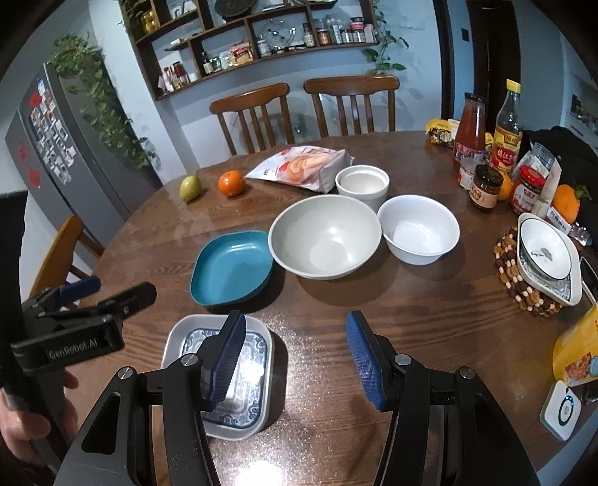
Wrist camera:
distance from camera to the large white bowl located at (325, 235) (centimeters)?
33.7
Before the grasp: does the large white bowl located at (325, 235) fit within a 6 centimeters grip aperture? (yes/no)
No.
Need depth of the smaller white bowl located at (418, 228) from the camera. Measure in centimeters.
31.7
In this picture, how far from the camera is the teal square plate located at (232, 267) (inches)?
13.7
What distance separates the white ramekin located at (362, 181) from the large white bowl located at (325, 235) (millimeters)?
117
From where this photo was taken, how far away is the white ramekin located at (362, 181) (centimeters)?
35.9
